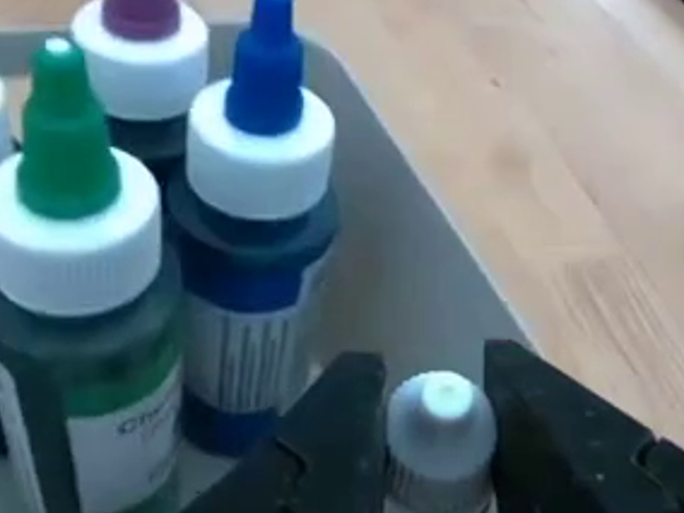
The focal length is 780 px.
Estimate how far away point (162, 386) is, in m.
0.14
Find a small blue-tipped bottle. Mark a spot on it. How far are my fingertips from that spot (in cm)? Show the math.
Where the fingertips would meet: pixel (433, 370), depth: about 10.9 cm
Small blue-tipped bottle: pixel (249, 196), depth: about 14.0 cm
Forward = object depth - fingertip depth = 14.0 - 10.9 = 3.1 cm
Right of the fingertips: about -3.0 cm
Down from the fingertips: about -2.6 cm
Distance = sqrt(forward^2 + right^2 + down^2) = sqrt(3.1^2 + (-3.0)^2 + (-2.6)^2) = 5.0 cm
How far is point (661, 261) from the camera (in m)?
0.29
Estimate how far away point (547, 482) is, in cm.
7.4
